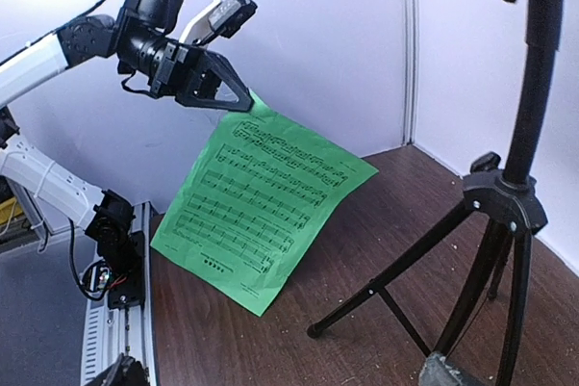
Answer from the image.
- If the gripper were moved to the right, would it end up farther from the stand at (x=500, y=193)? Reply YES or NO.
- NO
- To decrease the distance from the stand at (x=500, y=193), which vertical direction in the image should the gripper take?
- up
